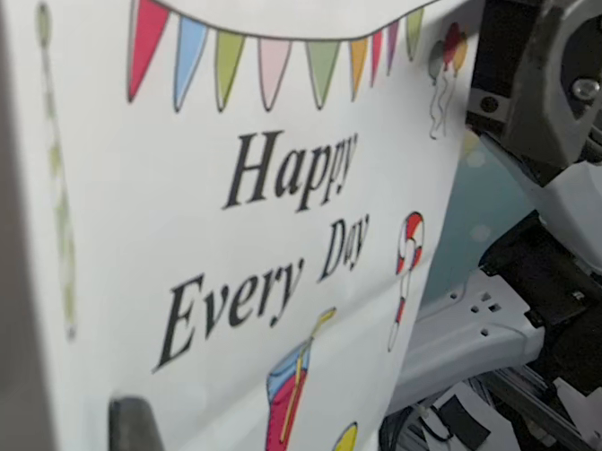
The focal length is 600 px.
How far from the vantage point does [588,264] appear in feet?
1.724

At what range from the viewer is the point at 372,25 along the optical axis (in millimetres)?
169

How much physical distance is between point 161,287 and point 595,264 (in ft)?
1.504

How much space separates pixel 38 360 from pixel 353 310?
5.99 inches

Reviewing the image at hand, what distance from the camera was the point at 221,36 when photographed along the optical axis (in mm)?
106

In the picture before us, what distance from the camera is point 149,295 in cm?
10.8

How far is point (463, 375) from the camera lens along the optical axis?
58.3cm

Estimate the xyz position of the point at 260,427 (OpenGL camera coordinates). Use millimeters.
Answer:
(-12, -47, -170)

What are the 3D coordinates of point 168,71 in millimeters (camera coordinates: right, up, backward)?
(-21, 23, -94)

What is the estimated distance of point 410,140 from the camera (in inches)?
8.74

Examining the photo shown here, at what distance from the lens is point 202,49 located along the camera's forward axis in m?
0.102

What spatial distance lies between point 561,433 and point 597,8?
1.248 m

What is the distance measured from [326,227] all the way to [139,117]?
3.73 inches

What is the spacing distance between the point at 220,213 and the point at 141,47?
0.046 m

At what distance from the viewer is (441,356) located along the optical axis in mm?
573

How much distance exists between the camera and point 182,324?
122 mm

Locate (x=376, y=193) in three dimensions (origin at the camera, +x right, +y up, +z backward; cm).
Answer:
(2.1, 1.1, -20.8)
